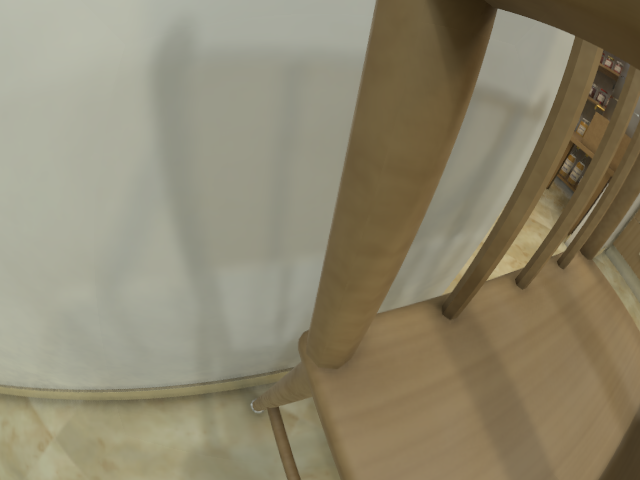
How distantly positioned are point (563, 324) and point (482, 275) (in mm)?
120

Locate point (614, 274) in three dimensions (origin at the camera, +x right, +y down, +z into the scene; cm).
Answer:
(186.8, 21.9, 113.0)

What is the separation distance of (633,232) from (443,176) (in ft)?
6.39

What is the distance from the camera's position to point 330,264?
83mm

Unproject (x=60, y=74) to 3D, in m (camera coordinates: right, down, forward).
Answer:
(-0.164, -0.104, 0.107)

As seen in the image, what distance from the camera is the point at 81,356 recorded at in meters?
0.34

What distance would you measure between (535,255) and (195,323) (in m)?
0.38

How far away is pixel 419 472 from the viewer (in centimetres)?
9.3

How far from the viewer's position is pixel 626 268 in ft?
3.60

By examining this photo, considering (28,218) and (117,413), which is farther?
(117,413)

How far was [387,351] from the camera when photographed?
5.33 inches

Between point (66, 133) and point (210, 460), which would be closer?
point (66, 133)

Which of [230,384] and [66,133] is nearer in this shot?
[66,133]

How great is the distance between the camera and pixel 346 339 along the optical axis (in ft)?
0.34

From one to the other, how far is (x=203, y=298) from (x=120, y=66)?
0.852 ft

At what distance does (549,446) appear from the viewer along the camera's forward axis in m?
0.10

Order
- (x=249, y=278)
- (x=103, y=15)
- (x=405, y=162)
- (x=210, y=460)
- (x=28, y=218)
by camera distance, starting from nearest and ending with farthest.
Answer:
(x=405, y=162)
(x=103, y=15)
(x=28, y=218)
(x=249, y=278)
(x=210, y=460)

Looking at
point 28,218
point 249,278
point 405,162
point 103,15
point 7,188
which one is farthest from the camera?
point 249,278

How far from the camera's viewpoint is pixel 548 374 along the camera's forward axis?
0.423 feet

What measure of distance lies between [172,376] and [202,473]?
0.779 feet

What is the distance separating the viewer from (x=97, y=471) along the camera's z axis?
0.36 metres

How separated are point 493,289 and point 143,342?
1.431 feet

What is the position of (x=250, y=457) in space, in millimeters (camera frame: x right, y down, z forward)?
(-150, 470, 486)
